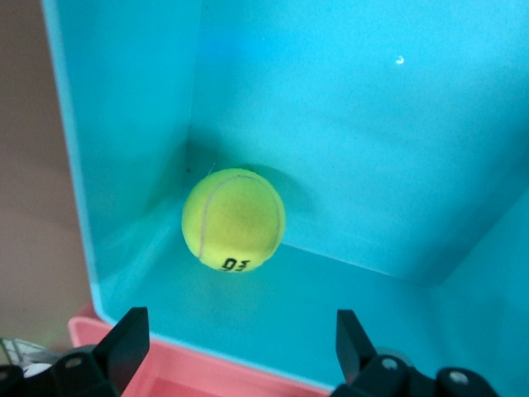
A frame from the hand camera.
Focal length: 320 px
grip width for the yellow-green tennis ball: 0.07 m.
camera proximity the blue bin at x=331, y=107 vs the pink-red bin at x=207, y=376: The blue bin.
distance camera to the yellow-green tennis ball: 0.19 m.
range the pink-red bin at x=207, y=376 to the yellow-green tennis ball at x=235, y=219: 0.33 m.
